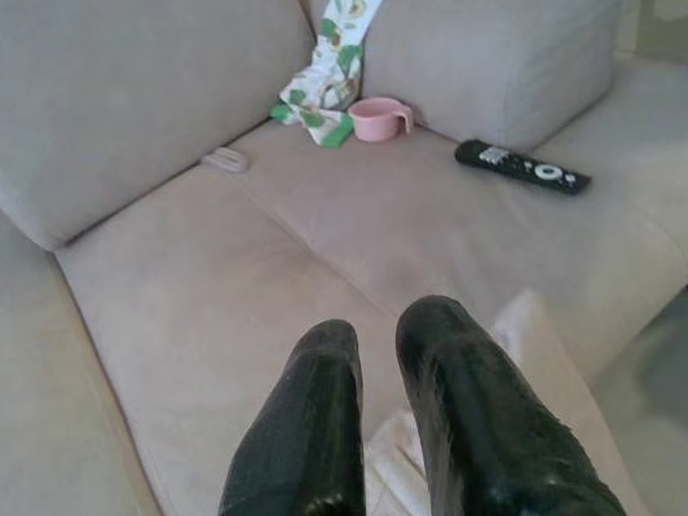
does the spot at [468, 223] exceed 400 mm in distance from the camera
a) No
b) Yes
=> b) Yes
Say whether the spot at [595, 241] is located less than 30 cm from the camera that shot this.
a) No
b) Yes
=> a) No
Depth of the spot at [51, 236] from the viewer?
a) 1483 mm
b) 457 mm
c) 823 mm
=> c) 823 mm
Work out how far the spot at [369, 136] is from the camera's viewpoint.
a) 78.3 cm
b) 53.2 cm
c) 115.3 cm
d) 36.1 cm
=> a) 78.3 cm
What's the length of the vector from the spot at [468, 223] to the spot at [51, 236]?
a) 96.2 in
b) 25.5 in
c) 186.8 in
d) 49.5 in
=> b) 25.5 in
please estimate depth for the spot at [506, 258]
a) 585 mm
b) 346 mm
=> a) 585 mm
